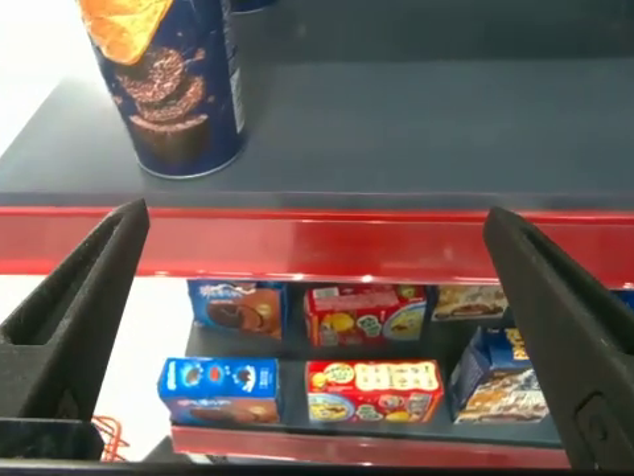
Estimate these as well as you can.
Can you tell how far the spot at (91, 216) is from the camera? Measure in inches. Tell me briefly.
Measured from the camera, the spot at (91, 216) is 8.4 inches away.
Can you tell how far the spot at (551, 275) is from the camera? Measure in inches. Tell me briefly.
Measured from the camera, the spot at (551, 275) is 4.0 inches away.
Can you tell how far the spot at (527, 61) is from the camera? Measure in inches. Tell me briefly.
Measured from the camera, the spot at (527, 61) is 11.8 inches away.
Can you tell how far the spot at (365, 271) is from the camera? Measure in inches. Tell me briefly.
Measured from the camera, the spot at (365, 271) is 8.8 inches away.
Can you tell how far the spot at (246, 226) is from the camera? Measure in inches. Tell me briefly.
Measured from the camera, the spot at (246, 226) is 8.4 inches away.
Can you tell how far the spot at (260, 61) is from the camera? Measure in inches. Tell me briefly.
Measured from the camera, the spot at (260, 61) is 11.7 inches away.
